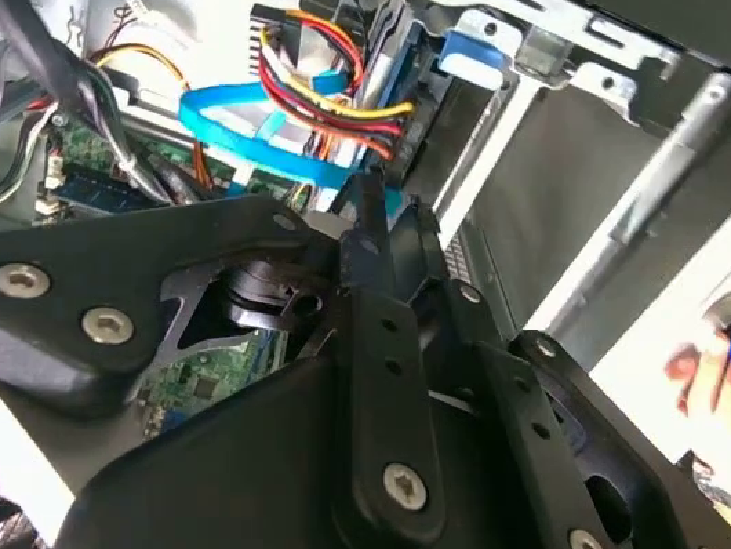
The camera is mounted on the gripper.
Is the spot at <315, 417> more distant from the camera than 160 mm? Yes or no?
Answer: No
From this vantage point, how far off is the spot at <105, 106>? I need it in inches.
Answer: Around 8.9 in
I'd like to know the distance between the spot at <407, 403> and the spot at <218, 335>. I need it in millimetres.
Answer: Around 51 mm
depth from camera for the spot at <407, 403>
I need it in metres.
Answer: Around 0.077 m
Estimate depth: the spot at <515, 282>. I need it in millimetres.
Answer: Around 258 mm
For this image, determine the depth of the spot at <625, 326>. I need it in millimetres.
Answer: Around 175 mm
